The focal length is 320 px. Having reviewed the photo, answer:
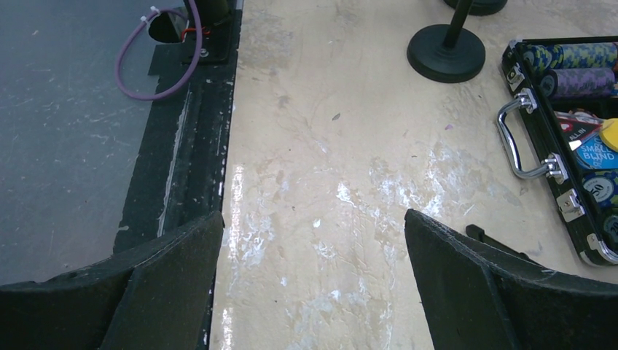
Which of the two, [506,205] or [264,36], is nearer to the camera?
[506,205]

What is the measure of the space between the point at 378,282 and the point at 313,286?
0.215ft

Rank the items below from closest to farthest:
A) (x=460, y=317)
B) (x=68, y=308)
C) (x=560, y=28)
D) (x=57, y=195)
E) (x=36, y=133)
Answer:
1. (x=68, y=308)
2. (x=460, y=317)
3. (x=57, y=195)
4. (x=36, y=133)
5. (x=560, y=28)

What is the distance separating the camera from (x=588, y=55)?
0.39 metres

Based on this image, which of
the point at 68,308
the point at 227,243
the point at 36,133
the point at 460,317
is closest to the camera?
the point at 68,308

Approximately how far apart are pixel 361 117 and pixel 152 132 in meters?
0.27

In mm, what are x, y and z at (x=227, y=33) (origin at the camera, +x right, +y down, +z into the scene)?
(-136, -227, 489)

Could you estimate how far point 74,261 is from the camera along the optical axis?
33.2 centimetres

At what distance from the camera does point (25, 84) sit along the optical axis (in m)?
0.46

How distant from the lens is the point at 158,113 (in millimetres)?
424

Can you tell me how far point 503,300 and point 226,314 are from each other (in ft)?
0.95

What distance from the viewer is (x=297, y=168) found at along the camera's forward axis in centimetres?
38.4

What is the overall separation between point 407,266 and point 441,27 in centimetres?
36.2

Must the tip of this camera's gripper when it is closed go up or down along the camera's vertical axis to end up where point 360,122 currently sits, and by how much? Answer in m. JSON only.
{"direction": "up", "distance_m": 0.101}

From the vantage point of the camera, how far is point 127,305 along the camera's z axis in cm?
7.4

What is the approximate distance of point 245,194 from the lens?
0.37m

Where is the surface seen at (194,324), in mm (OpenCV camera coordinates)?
(-44, 53, 115)

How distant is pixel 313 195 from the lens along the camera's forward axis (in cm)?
36.7

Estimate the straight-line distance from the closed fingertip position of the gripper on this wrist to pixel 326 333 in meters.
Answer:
0.19

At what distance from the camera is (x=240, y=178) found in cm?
38.0

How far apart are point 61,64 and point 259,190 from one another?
385 millimetres

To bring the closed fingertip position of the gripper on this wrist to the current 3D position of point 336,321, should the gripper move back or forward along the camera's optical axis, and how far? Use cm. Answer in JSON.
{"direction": "forward", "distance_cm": 15.4}

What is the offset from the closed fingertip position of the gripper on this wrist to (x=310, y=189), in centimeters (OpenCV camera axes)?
(-0.4, -1.4, 22.1)

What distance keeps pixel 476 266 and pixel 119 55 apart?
561 millimetres

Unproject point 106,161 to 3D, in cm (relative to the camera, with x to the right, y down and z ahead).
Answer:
(-26.0, -2.2, 39.0)

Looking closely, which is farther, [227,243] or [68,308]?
[227,243]

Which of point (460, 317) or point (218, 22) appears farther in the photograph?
point (218, 22)
